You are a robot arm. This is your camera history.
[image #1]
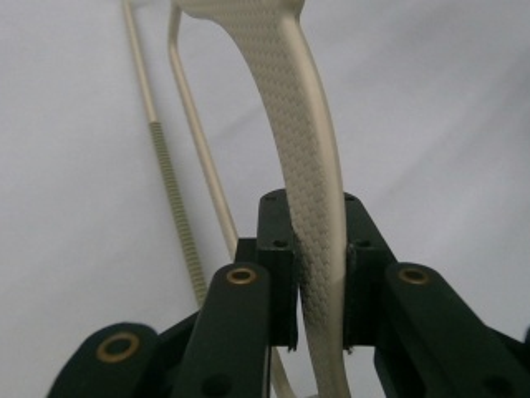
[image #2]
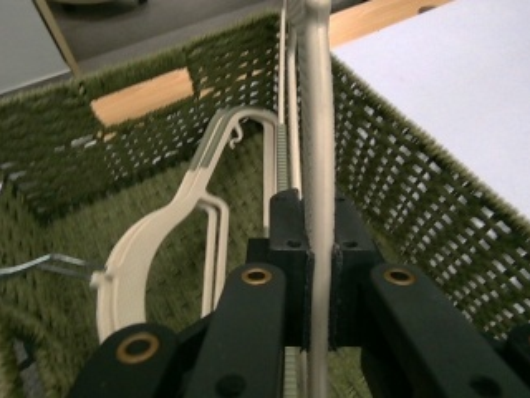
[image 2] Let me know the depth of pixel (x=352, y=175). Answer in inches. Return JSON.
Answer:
{"answer_in": 12.5}
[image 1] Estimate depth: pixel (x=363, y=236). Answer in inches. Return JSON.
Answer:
{"answer_in": 3.2}
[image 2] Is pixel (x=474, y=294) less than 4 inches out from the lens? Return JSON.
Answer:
{"answer": false}
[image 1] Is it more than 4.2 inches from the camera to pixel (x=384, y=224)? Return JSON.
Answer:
{"answer": true}
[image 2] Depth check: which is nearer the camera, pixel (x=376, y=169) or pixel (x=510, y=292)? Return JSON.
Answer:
{"answer": "pixel (x=510, y=292)"}
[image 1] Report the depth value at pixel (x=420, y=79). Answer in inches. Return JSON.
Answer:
{"answer_in": 9.3}
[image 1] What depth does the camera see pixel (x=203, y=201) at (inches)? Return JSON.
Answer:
{"answer_in": 7.5}
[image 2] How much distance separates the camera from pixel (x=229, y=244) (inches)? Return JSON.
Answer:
{"answer_in": 12.2}
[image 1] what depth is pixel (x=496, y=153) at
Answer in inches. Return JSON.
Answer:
{"answer_in": 8.3}
